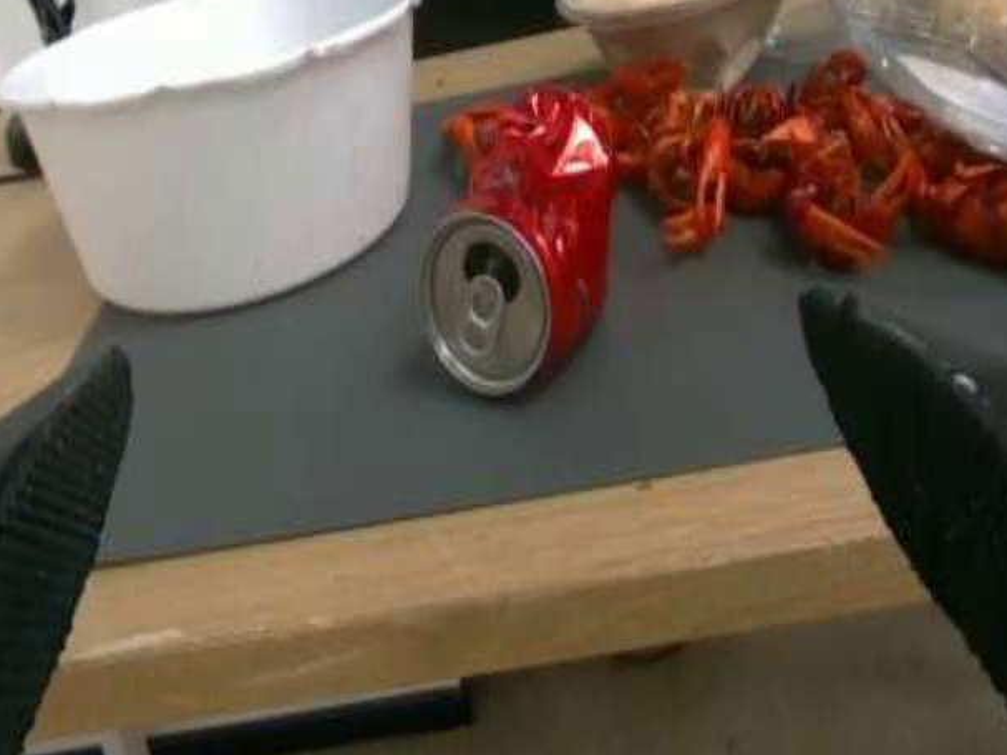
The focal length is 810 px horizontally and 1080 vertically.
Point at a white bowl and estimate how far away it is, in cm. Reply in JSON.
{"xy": [219, 130], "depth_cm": 35.2}
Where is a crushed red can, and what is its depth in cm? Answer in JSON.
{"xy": [518, 263], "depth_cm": 28.5}
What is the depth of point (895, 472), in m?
0.097
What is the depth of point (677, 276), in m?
0.351
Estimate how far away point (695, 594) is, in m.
0.231
